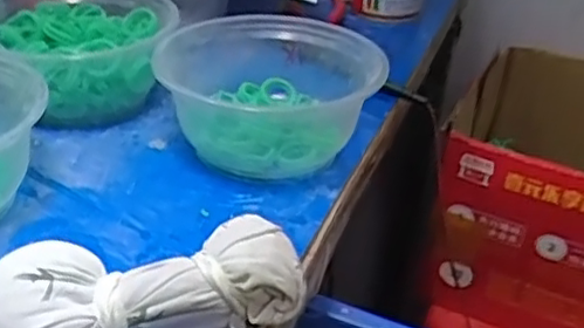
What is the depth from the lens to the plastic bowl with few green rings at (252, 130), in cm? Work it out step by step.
Edges: (152, 69), (389, 69)
Physical size across the view: about 14.6 cm
Size in pixels = 389 - 152 = 237 px
Focal length: about 730 px
Depth = focal length * physical size / size in pixels = 730 * 14.6 / 237 = 45.0 cm
